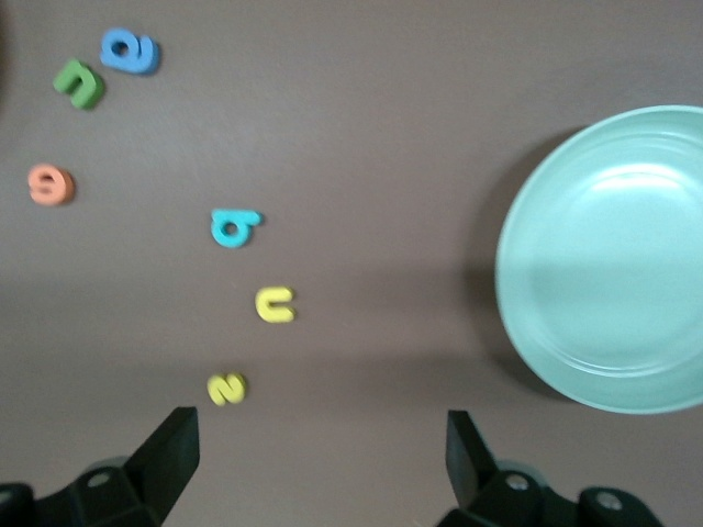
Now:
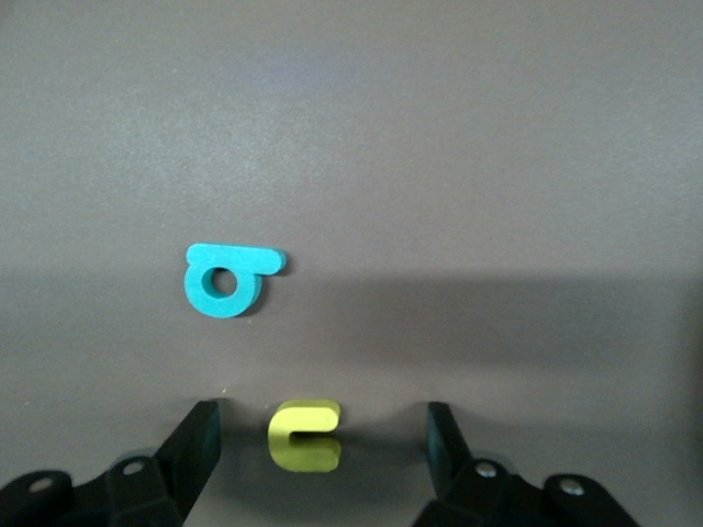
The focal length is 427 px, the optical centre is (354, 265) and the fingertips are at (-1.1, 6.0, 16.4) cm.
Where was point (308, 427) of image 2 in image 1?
[277, 299]
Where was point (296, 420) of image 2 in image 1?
[270, 296]
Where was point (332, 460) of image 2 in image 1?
[290, 315]
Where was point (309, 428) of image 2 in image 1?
[277, 300]
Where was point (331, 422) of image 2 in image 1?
[289, 297]
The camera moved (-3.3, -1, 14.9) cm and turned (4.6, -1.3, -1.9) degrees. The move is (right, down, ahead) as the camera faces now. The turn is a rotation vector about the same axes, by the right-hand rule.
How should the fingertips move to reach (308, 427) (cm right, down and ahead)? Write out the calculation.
Match in image 1: (277, 299)
Lens distortion: small
With the camera's turn undone = (277, 299) rotated by (-4.6, 1.3, 1.9) degrees = (285, 331)
Disparity in y = 331 - 427 = -96 px
Pixels from centre = 331 - 265 = 66 px
Depth = (focal length · move down - pixels from centre · move ahead) / disparity = (427 · (-1) - 66 · 14.9) / (-96) = (-427 - 983.4) / (-96) = -1410.4 / (-96) = 14.7 cm
Right of the camera = (x - centre x) · depth / focal length = (308 - 354) · 14.7 / 427 = -1.6 cm
Down from the camera = (y - centre y) · depth / focal length = (427 - 265) · 14.7 / 427 = 5.6 cm
From the fingertips = (right, down, depth) - fingertips = (-1.6, 5.6, 14.7) - (-1.1, 6.0, 16.4) = (-0.5, -0.4, -1.7) cm
Is that point where the fingertips would close? yes
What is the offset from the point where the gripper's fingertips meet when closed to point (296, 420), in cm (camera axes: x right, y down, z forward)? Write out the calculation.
Match in image 1: (270, 296)
Lens distortion: small
With the camera's turn undone = (270, 296) rotated by (-4.6, 1.3, 1.9) degrees = (278, 328)
Disparity in y = 328 - 420 = -92 px
Pixels from centre = 328 - 265 = 63 px
Depth = (focal length · move down - pixels from centre · move ahead) / disparity = (427 · (-1) - 63 · 14.9) / (-92) = (-427 - 938.7) / (-92) = -1365.7 / (-92) = 14.8 cm
Right of the camera = (x - centre x) · depth / focal length = (296 - 354) · 14.8 / 427 = -2.0 cm
Down from the camera = (y - centre y) · depth / focal length = (420 - 265) · 14.8 / 427 = 5.4 cm
From the fingertips = (right, down, depth) - fingertips = (-2.0, 5.4, 14.8) - (-1.1, 6.0, 16.4) = (-0.9, -0.6, -1.6) cm
Is that point where the fingertips would close? yes
